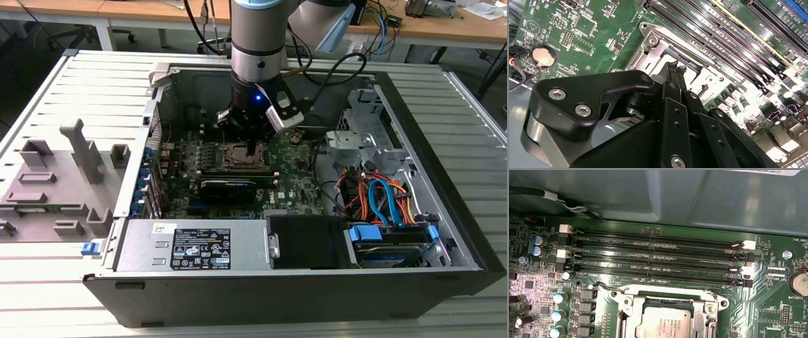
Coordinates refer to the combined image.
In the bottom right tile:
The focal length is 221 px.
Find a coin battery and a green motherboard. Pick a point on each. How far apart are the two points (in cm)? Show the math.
Coin battery: at (801, 282), depth ~ 18.3 cm
Green motherboard: at (776, 312), depth ~ 18.8 cm
Gap across the image ~ 3.2 cm
Depth gap = 18.8 - 18.3 = 0.5 cm
Total distance = sqrt(gap across the image**2 + depth gap**2) = sqrt(3.2**2 + 0.5**2) = 3.2 cm
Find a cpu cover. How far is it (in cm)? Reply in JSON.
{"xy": [633, 323], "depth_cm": 18.0}
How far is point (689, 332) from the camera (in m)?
0.180
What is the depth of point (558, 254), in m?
0.172
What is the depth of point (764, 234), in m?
0.191
